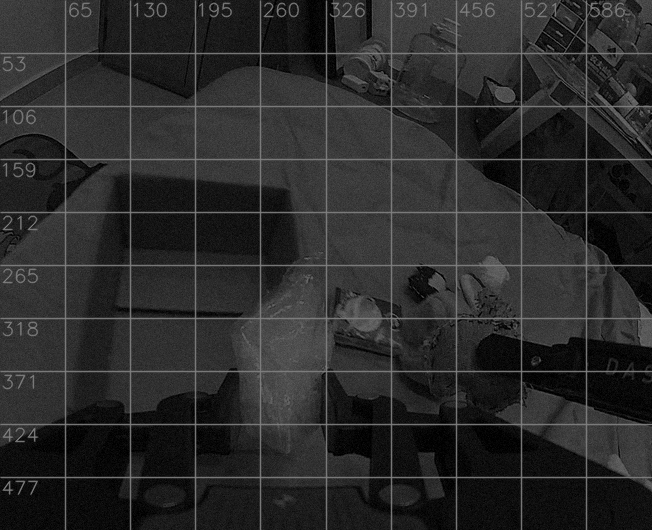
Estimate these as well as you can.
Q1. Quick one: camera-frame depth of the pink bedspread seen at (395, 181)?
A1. Around 55.5 cm

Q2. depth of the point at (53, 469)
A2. Around 5.4 cm

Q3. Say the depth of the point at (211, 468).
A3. Around 27.0 cm

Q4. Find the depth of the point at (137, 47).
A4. Around 125.0 cm

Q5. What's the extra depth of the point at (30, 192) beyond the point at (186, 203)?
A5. Around 53.3 cm

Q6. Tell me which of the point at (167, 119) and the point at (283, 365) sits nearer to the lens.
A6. The point at (283, 365)

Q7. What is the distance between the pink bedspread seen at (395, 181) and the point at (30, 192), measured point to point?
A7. Around 94.2 cm

